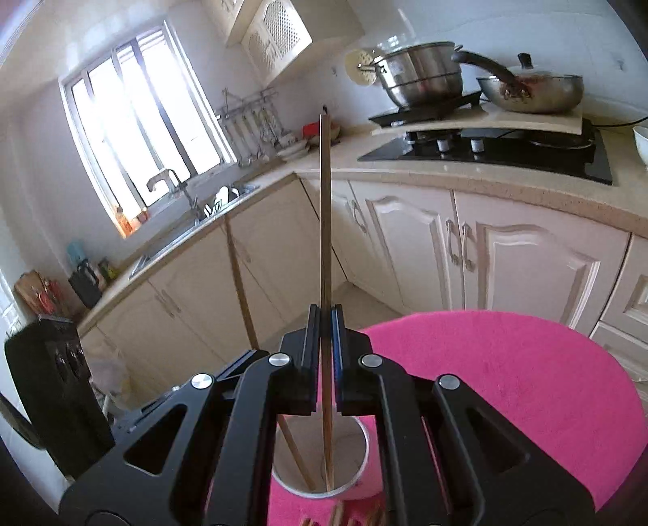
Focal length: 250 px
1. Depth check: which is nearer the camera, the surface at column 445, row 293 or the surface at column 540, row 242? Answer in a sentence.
When the surface at column 445, row 293 and the surface at column 540, row 242 are compared by distance to the camera, the closer is the surface at column 540, row 242.
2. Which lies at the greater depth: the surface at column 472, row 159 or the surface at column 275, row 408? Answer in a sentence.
Given the surface at column 472, row 159 and the surface at column 275, row 408, the farther one from the lens is the surface at column 472, row 159.
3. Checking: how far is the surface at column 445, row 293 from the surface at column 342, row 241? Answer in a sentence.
From the surface at column 445, row 293 to the surface at column 342, row 241 it is 58.4 centimeters.
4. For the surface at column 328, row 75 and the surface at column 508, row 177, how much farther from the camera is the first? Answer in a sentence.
The extra depth of the surface at column 328, row 75 over the surface at column 508, row 177 is 92.8 centimeters.
